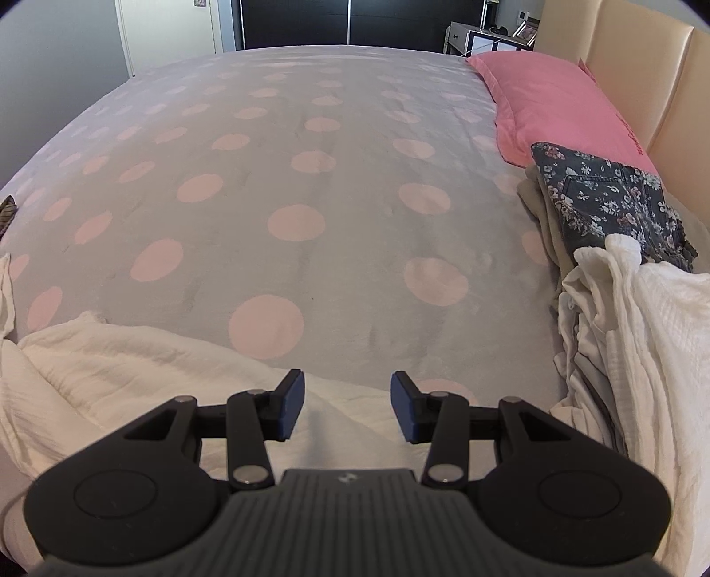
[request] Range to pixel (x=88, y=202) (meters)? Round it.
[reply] That's 0.43 meters.
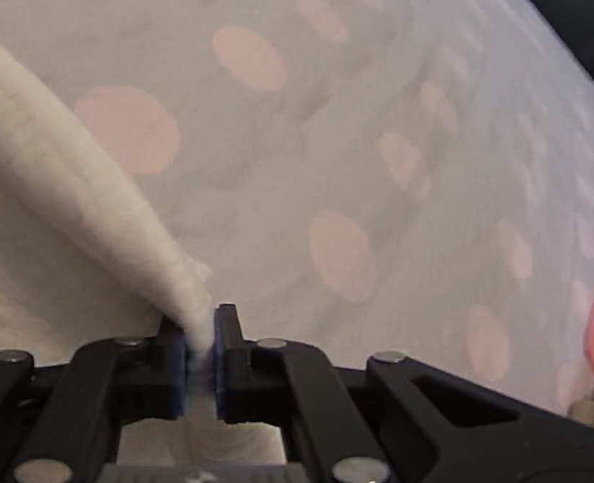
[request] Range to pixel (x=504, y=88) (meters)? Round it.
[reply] That's 0.80 meters.
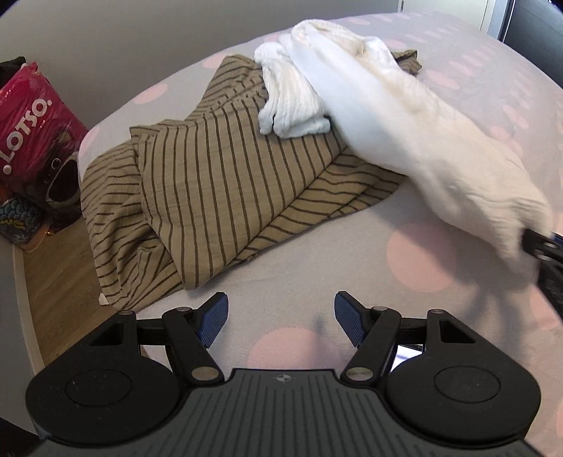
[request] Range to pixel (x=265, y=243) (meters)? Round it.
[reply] That's 0.23 meters.
